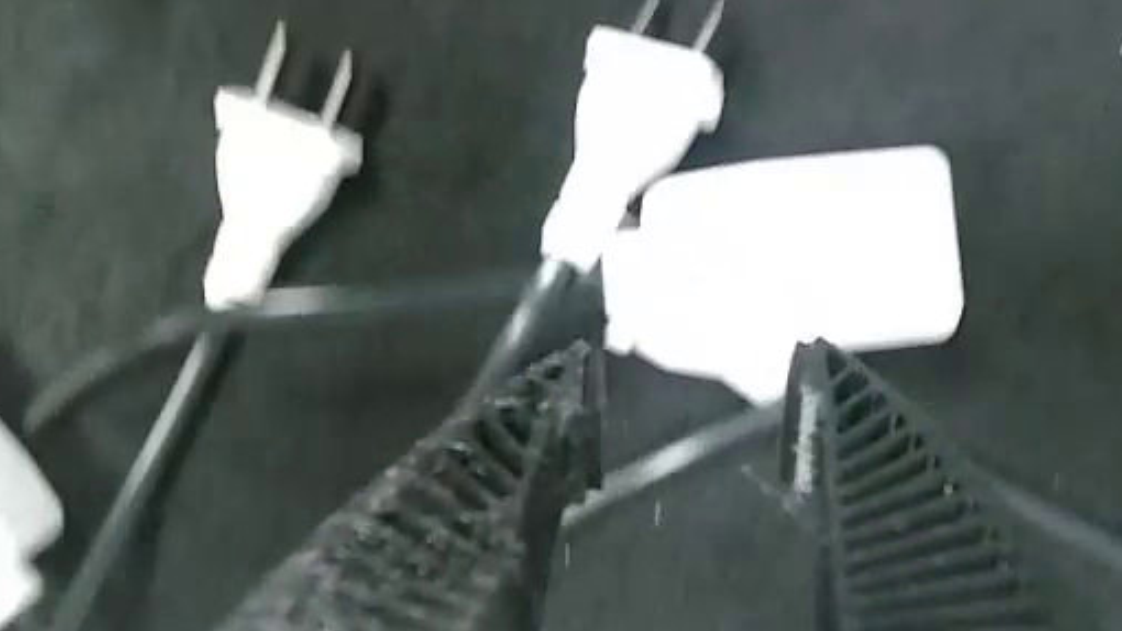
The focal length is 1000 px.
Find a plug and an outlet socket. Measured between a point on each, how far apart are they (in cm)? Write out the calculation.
Plug: pixel (634, 119), depth ≈ 16.8 cm
Outlet socket: pixel (788, 273), depth ≈ 16.4 cm
Difference in the image plane ≈ 3.6 cm
Depth difference = 16.8 - 16.4 = 0.4 cm
Distance = √(difference in the image plane² + depth difference²) = √(3.6² + 0.4²) = 3.6 cm
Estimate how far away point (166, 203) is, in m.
0.188
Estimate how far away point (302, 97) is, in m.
0.185
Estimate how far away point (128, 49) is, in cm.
18.6
